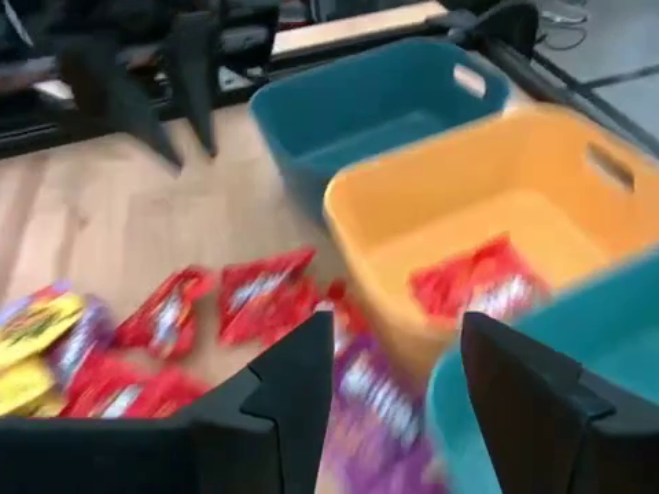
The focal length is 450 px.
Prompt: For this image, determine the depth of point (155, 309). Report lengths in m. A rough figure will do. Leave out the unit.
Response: 0.33

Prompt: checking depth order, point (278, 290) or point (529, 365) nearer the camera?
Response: point (529, 365)

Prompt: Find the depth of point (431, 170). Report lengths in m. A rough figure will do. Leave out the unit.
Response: 0.33

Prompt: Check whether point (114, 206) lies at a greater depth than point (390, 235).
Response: yep

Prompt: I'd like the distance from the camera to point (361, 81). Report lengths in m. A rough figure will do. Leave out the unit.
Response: 0.44

